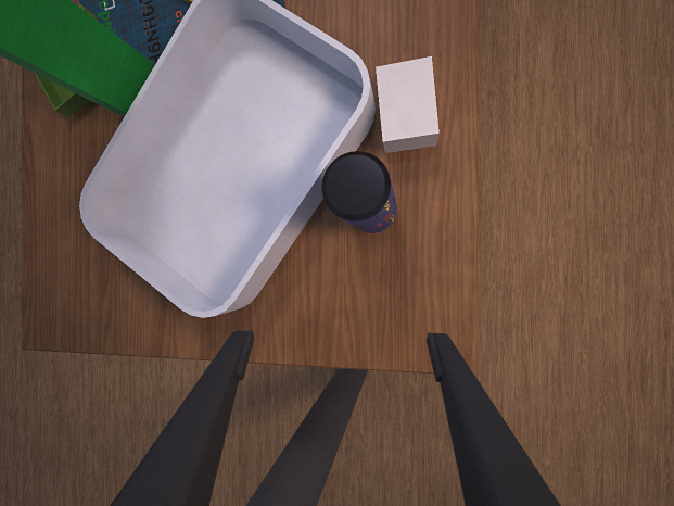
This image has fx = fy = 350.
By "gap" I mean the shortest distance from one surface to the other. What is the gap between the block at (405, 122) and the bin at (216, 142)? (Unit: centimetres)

0.6

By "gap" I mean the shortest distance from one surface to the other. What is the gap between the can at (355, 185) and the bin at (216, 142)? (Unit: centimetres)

2.9

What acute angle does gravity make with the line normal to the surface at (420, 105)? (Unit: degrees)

0

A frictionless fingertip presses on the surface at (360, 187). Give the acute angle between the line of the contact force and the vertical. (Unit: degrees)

0

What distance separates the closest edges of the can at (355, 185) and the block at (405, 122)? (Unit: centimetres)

3.8

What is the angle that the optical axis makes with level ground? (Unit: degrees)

78

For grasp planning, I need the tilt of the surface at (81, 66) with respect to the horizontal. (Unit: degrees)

90

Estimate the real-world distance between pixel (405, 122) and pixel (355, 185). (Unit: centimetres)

13.0

